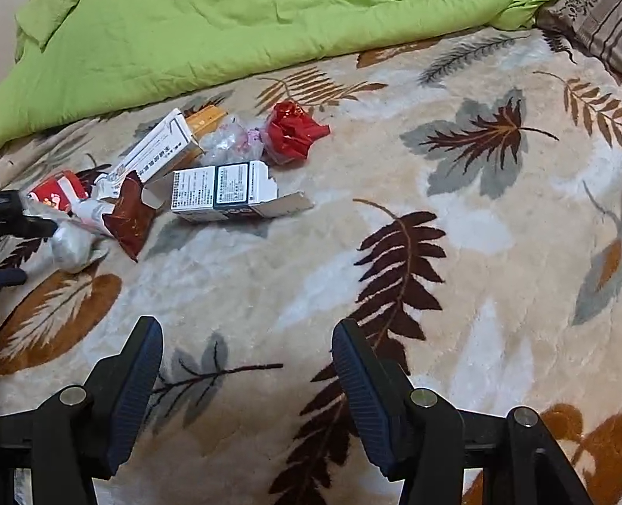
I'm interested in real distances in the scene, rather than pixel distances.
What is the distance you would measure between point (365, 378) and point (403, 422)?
0.018 meters

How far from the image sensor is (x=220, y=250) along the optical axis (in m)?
0.274

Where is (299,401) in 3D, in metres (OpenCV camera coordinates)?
(-0.004, 0.078, 0.181)

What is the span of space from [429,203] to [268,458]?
0.198 meters

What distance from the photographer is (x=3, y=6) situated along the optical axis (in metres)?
0.606

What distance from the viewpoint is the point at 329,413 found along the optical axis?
0.174 meters

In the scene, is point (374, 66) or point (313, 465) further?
point (374, 66)

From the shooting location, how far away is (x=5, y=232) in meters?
0.215

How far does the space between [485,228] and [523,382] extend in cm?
10.9

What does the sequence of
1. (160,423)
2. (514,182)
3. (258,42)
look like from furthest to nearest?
(258,42) > (514,182) > (160,423)

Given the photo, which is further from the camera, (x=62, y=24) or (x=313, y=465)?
(x=62, y=24)

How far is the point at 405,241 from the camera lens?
239mm

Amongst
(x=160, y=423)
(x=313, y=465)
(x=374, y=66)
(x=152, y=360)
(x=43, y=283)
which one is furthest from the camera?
(x=374, y=66)

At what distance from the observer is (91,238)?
30.3 cm

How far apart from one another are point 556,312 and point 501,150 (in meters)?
0.157

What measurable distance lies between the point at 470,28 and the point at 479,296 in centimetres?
46.7

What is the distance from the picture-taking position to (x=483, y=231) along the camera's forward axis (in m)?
0.229

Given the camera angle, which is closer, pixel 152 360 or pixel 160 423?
pixel 152 360

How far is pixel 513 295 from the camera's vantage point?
19.2cm

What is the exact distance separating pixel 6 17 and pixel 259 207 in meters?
1.148

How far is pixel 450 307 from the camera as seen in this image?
198 mm

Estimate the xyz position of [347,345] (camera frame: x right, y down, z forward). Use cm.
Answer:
(1.2, 2.8, 10.9)

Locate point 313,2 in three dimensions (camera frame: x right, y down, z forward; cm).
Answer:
(2.0, -38.9, 47.9)
